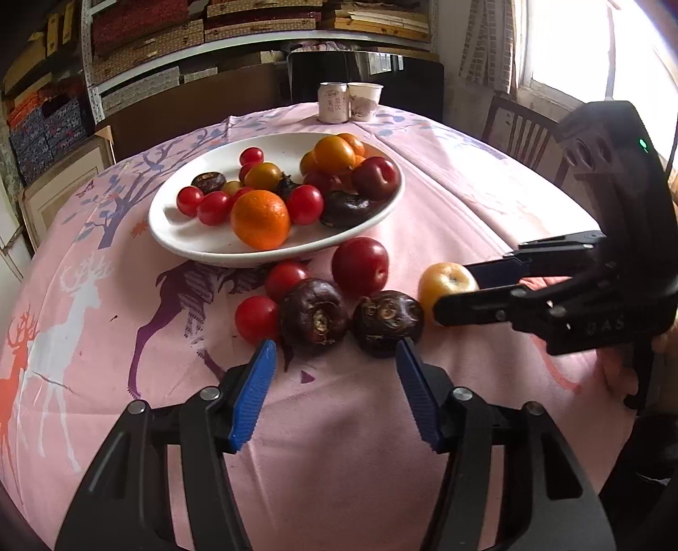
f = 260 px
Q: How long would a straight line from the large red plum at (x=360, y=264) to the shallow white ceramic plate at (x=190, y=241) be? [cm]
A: 15.0 centimetres.
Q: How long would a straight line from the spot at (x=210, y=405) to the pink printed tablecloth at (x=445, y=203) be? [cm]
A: 27.3 centimetres.
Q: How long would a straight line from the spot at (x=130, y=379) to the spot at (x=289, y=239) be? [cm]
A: 16.3 centimetres.
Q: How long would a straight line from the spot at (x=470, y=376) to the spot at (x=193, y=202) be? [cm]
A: 26.8 centimetres.
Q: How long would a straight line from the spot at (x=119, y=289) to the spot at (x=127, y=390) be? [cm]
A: 10.5 centimetres.
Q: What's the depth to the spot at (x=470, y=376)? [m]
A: 0.131 metres.
